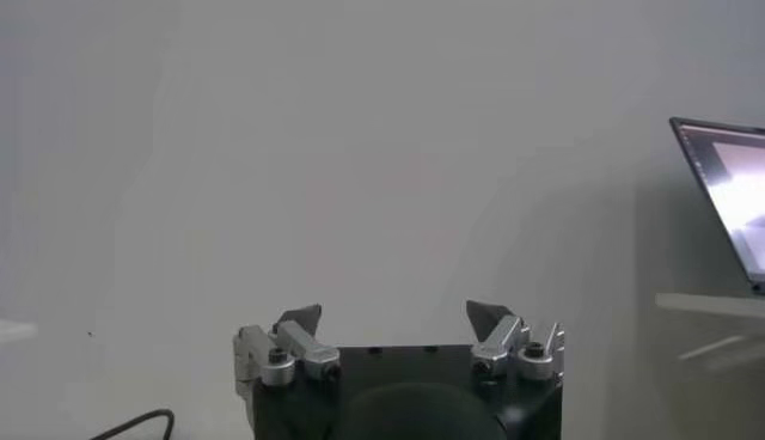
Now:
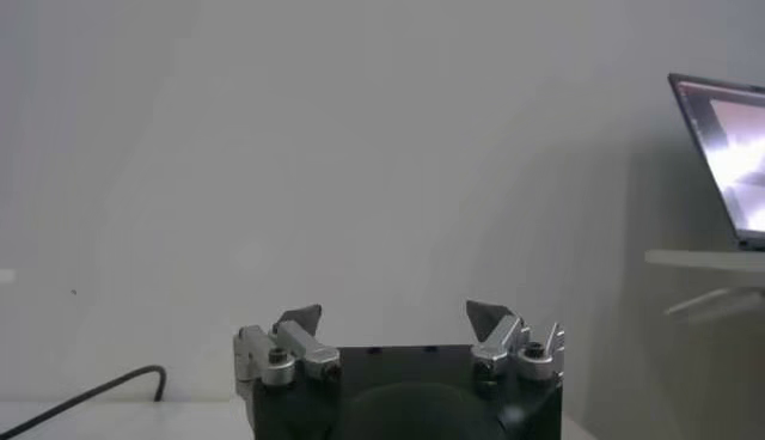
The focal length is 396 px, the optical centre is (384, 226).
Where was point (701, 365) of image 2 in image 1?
[726, 414]
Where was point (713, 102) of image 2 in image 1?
[715, 144]
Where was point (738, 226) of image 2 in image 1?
[749, 270]
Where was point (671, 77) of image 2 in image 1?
[672, 120]
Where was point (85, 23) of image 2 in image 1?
[117, 81]
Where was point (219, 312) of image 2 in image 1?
[229, 355]
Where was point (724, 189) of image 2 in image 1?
[733, 232]
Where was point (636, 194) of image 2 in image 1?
[645, 235]
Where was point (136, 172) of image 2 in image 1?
[155, 217]
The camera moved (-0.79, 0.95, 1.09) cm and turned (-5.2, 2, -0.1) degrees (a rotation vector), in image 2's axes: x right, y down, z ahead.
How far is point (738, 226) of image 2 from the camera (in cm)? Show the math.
In image 1: (749, 270)
Lens distortion: small
Corrected for the turn = (749, 270) rotated by (5.2, -2, 0.1) degrees = (722, 234)
Parallax in x = 722 − 738 = -16 px
Pixels from centre = 722 − 384 = 338 px
Depth = (focal length × move right − pixels from centre × move ahead) / parallax = (396 × (-0.79) − 338 × 1.09) / (-16) = (-312.84 − 368.42) / (-16) = -681.26 / (-16) = 42.6 cm
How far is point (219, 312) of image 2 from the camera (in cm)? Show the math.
In image 1: (229, 355)
Lens distortion: small
Corrected for the turn = (229, 355) rotated by (5.2, -2, 0.1) degrees = (217, 318)
Parallax in y = 318 − 312 = 6 px, too small to triangulate
Estimated depth ≈ 50.2 cm
